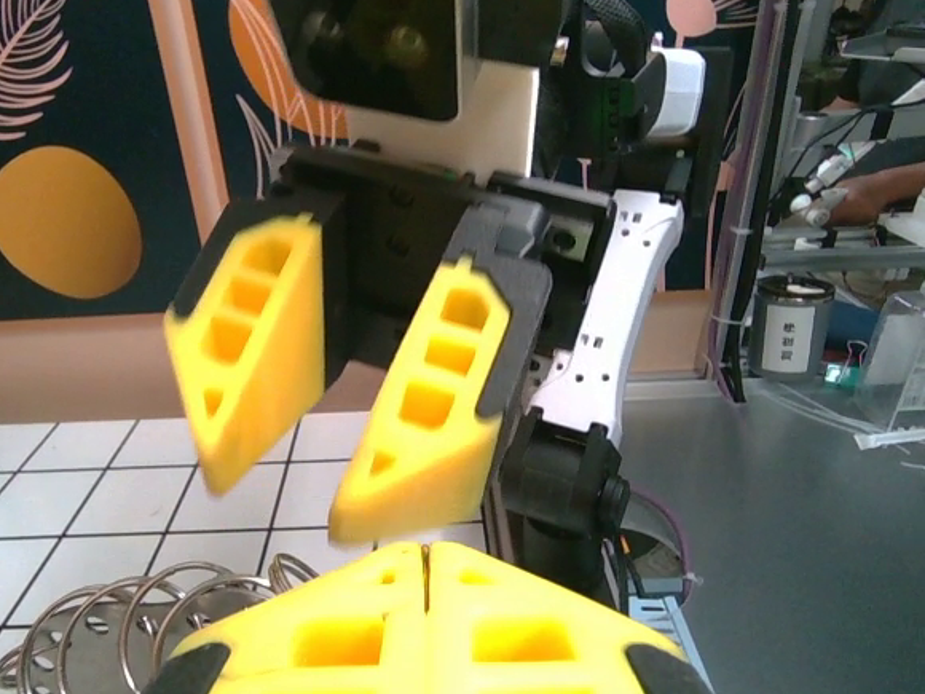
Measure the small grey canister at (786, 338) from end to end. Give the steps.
True size ≈ 12.5 cm
Edge pixels: (780, 381), (797, 277)
Size in the image = √((797 - 780)² + (381 - 277)²) = 105 px
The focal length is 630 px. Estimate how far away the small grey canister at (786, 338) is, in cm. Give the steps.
Distance from the camera = focal length · true size / size in the image = 630 · 12.5 / 105 = 75.0 cm
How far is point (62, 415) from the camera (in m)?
0.830
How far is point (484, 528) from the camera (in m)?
0.573
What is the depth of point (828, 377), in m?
0.741
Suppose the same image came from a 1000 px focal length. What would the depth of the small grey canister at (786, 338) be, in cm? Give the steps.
Distance from the camera = focal length · true size / size in the image = 1000 · 12.5 / 105 = 119.0 cm
